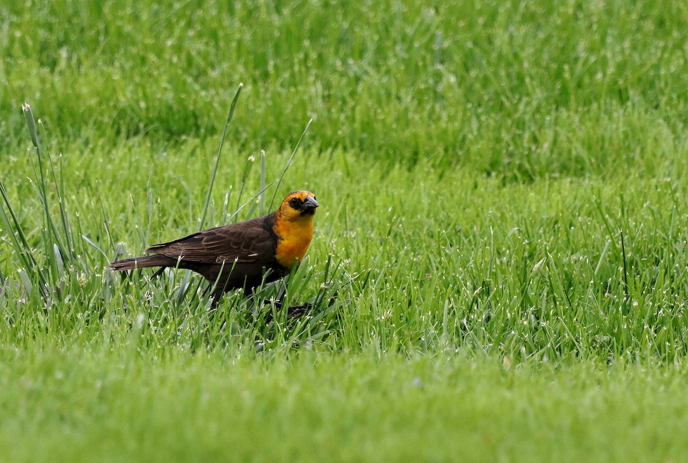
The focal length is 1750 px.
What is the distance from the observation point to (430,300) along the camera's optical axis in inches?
401

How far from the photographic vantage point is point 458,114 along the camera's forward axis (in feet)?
53.8

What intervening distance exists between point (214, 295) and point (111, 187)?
11.1ft

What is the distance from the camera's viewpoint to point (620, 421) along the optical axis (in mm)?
6551

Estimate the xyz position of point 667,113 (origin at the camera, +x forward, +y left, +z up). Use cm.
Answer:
(1672, -309, 113)

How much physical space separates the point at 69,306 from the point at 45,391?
120 inches

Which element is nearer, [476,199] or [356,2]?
[476,199]

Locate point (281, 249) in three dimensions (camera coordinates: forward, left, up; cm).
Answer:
(1048, 37, -11)

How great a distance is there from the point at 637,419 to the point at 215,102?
34.0 feet

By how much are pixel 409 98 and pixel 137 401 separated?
10925 mm

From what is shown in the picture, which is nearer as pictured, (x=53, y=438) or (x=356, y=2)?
(x=53, y=438)

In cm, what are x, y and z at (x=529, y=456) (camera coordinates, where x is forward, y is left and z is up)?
(576, -61, -74)

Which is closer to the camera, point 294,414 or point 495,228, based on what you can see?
point 294,414

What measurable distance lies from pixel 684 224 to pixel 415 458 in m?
6.95

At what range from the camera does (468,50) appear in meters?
18.6

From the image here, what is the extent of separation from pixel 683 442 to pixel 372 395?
4.07 ft

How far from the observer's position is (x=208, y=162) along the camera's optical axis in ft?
49.2

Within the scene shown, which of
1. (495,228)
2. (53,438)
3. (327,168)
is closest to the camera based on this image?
(53,438)

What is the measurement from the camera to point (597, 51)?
18.7 metres

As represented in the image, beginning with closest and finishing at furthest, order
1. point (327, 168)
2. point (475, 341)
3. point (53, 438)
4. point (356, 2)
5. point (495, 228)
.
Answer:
1. point (53, 438)
2. point (475, 341)
3. point (495, 228)
4. point (327, 168)
5. point (356, 2)

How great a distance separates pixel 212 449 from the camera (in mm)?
5711

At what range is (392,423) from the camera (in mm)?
6250

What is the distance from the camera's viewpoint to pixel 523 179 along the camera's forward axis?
15.4m
